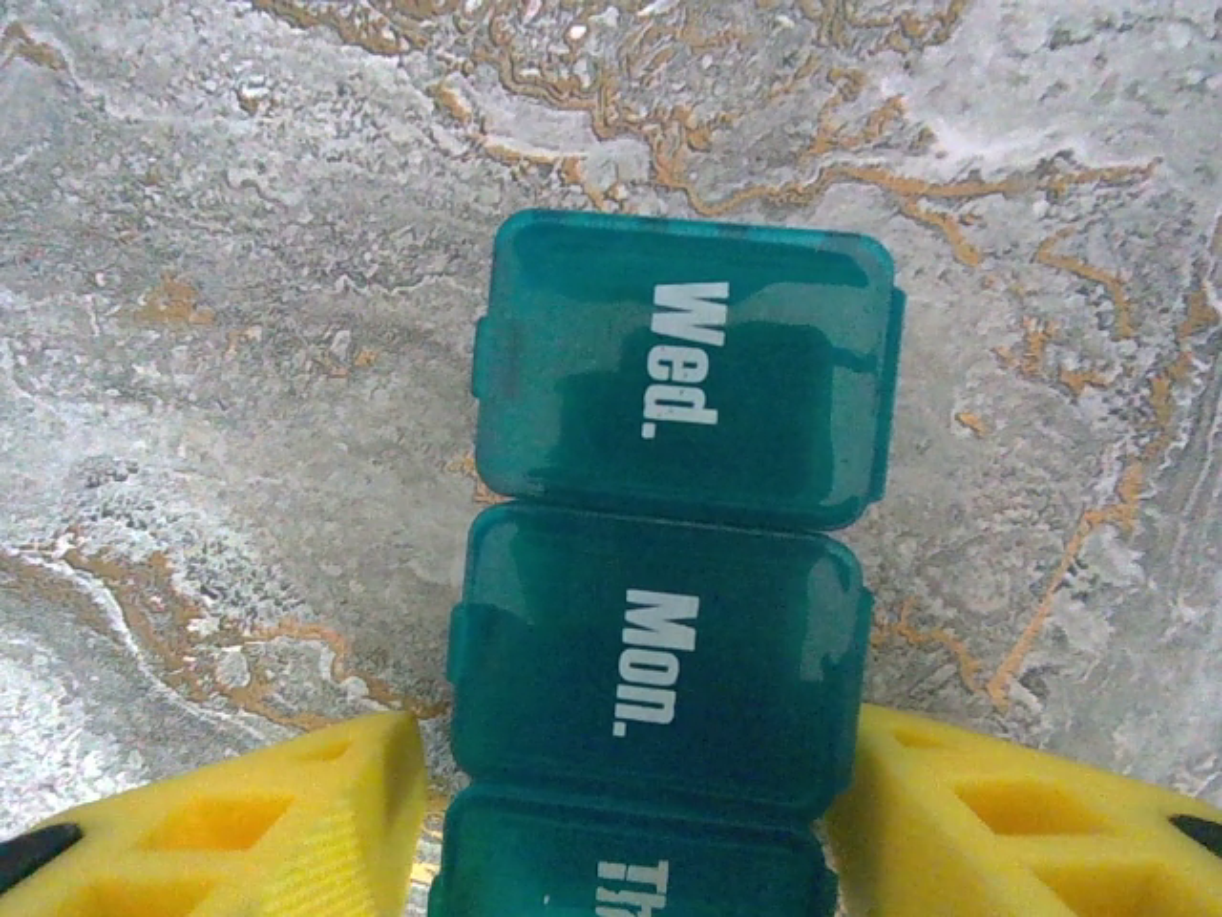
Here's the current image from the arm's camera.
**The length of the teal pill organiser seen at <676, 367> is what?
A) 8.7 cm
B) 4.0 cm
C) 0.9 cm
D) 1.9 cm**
B)

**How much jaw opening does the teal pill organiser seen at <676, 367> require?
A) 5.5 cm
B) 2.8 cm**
B)

